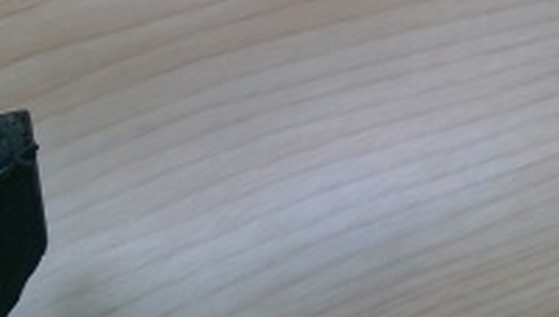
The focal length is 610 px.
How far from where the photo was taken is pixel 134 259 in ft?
0.397

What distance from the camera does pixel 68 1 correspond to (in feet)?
0.476

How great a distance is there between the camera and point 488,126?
145 mm

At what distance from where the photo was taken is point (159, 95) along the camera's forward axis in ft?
0.450

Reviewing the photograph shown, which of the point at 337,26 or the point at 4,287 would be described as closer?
the point at 4,287

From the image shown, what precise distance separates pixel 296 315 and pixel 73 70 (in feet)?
0.241

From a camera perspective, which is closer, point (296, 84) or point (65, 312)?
point (65, 312)

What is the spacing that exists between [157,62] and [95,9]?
2.1 centimetres

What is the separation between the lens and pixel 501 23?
160 mm

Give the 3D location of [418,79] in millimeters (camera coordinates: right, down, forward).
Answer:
(34, -20, 148)

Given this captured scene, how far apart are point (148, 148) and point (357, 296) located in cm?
5.4

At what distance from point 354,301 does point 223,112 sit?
50 mm

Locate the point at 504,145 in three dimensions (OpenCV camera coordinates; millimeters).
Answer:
(54, -3, 144)

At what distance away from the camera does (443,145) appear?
0.141m

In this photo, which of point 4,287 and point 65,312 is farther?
point 65,312

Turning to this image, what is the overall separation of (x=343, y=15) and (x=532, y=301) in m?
0.081

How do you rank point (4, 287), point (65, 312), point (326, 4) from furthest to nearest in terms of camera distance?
point (326, 4) → point (65, 312) → point (4, 287)

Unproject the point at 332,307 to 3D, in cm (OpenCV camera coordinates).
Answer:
(1.0, 2.9, 12.2)

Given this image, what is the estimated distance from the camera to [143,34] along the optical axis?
0.471 feet

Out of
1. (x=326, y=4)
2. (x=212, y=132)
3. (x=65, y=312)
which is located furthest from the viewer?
(x=326, y=4)

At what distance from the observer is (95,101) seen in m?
0.134

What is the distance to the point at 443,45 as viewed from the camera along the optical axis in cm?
15.4

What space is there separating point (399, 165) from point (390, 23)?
0.040 m
